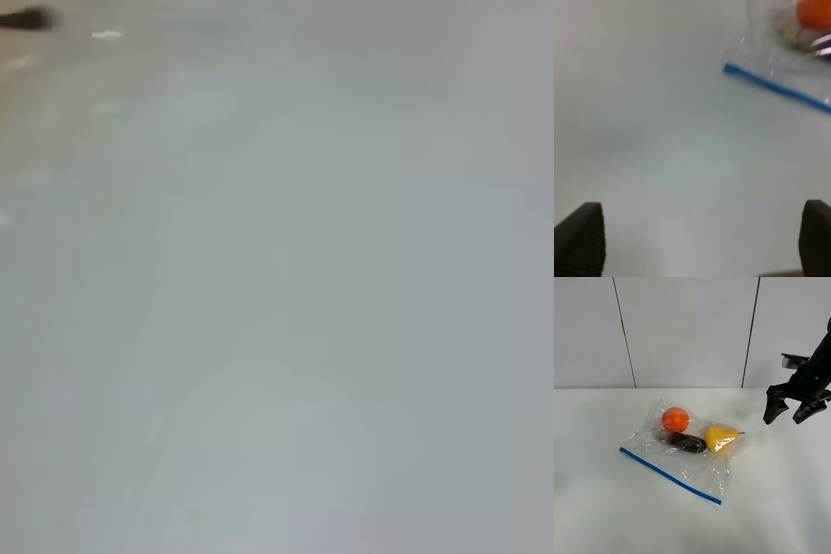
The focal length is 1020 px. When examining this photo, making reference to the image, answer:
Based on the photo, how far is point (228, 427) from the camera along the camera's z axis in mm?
275

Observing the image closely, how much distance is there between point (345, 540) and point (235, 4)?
0.469ft

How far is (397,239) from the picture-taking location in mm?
248

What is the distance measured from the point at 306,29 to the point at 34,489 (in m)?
0.154

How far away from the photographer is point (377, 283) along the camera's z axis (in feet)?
0.832

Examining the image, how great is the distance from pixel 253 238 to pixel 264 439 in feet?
0.183

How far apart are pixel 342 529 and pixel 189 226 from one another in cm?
9.2

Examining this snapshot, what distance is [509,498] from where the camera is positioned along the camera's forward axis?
0.264 metres

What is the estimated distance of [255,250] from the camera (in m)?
0.259

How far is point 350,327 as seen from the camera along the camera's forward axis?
10.19 inches

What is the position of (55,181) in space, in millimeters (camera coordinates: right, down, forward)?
(-58, -25, 263)

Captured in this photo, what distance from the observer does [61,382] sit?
11.10 inches

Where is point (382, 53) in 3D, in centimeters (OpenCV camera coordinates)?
(2.4, -5.1, 23.4)

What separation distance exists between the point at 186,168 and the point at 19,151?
0.149ft

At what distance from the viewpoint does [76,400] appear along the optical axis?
28.3 cm

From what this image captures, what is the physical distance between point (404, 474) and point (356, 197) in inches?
2.93

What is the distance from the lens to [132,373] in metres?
0.276

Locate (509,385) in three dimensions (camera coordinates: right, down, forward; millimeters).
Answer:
(56, 26, 253)
